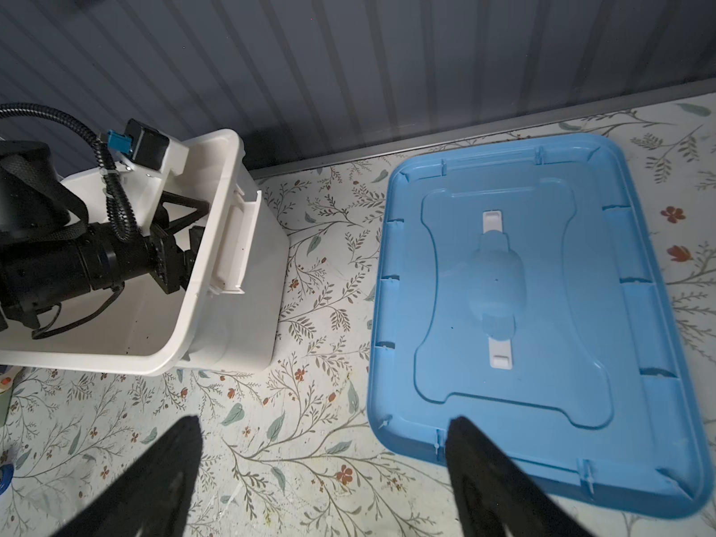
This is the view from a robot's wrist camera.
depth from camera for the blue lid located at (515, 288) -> 327 millimetres
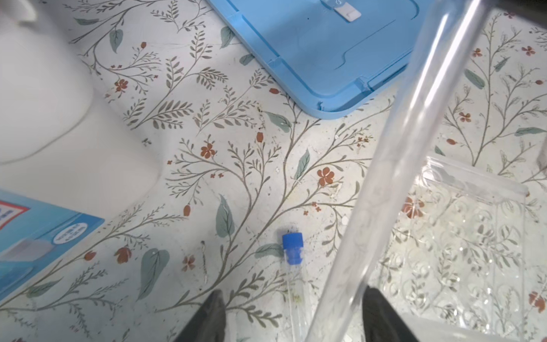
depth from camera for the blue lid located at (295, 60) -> 257 millimetres
